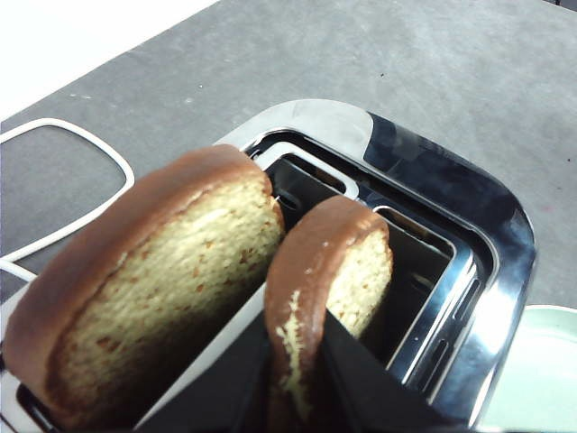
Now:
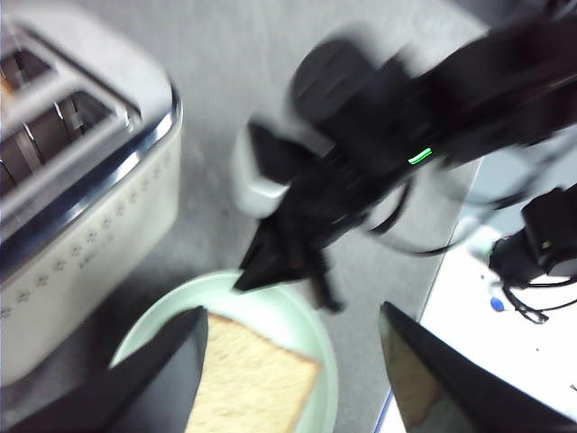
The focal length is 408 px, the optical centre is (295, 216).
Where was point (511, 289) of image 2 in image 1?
out of view
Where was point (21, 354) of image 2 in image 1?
out of view
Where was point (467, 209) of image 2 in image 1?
out of view
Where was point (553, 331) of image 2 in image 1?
out of view
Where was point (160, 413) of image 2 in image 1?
on the gripper
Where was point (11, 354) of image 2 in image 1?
out of view
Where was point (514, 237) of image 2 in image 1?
out of view
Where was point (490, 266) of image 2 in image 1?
out of view
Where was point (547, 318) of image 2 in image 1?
out of view
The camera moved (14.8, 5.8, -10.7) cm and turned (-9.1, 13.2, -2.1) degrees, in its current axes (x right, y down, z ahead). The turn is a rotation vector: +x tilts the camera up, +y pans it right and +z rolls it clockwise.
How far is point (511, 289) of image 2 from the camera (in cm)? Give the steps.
In image 1: out of view, so can't triangulate
Depth by eye ~ 53.4 cm
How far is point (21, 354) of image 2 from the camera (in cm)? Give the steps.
In image 1: out of view, so can't triangulate
Depth by eye ~ 30.7 cm
